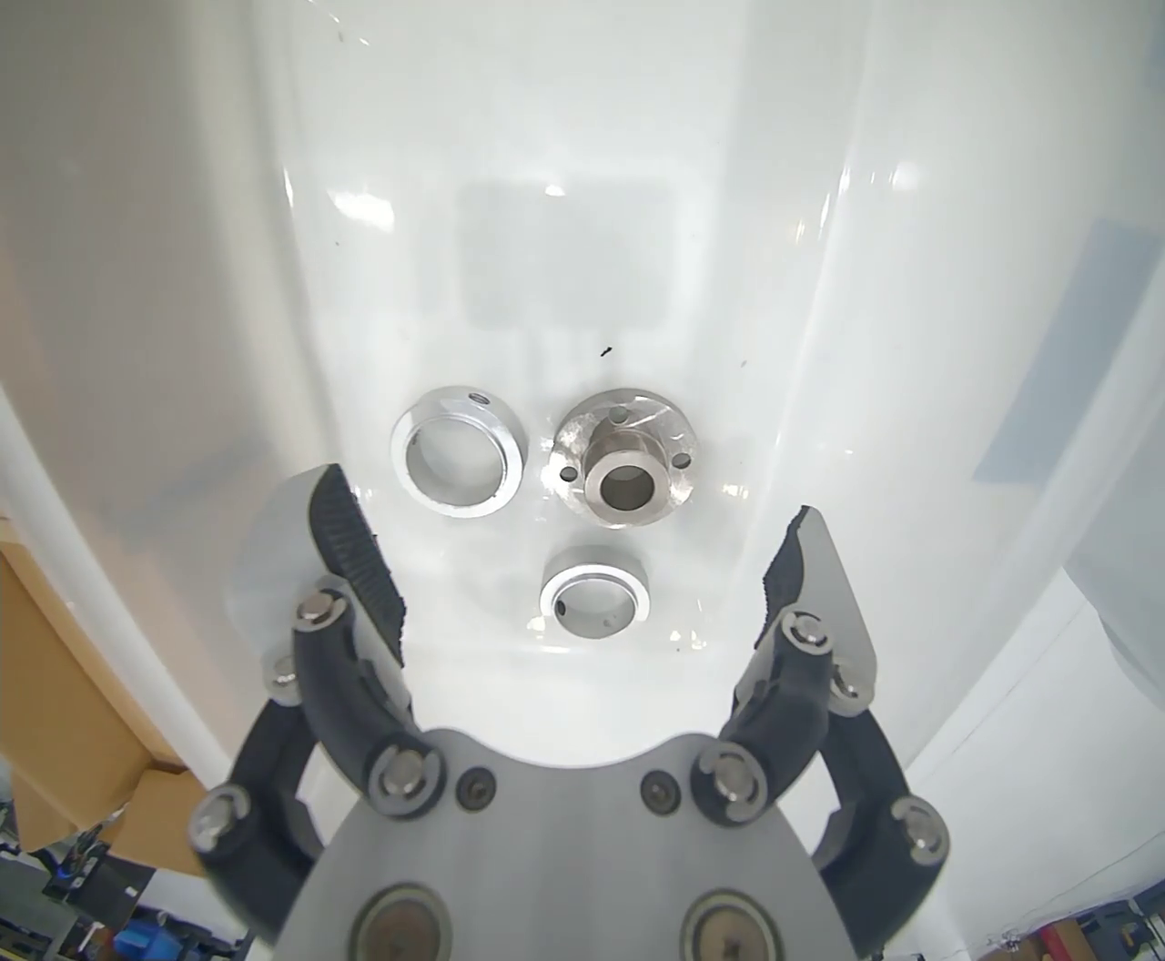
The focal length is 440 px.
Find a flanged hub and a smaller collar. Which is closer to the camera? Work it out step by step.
Flanged hub: pixel (582, 437), depth ≈ 16.2 cm
Smaller collar: pixel (593, 566), depth ≈ 18.6 cm
Compare the depths: 16.2 < 18.6
Answer: flanged hub
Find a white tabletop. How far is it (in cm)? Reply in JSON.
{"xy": [638, 226], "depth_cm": 13.3}
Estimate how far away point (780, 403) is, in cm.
15.9
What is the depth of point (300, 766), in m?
0.072
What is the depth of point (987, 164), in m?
0.118
